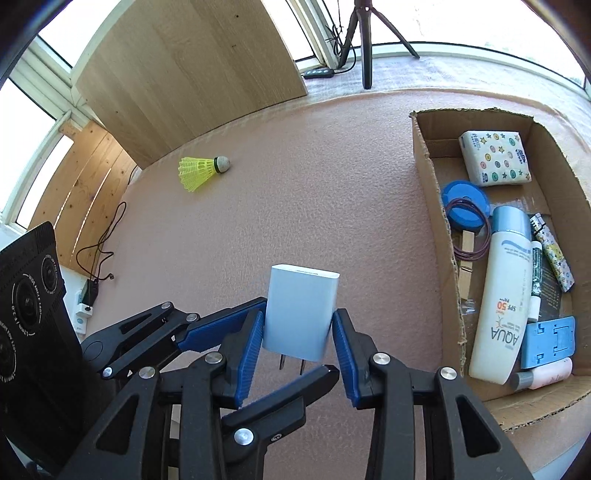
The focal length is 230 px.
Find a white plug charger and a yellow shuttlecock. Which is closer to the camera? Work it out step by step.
White plug charger: at (301, 306), depth: about 11.1 cm
Yellow shuttlecock: at (201, 171), depth: about 32.3 cm
Depths: 11.1 < 32.3
Closer: white plug charger
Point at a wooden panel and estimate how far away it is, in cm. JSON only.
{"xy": [192, 74], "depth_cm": 31.2}
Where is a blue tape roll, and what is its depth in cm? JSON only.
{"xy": [465, 206], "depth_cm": 15.5}
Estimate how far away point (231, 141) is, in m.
0.377
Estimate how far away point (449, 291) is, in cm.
12.5
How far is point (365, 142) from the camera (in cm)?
25.1
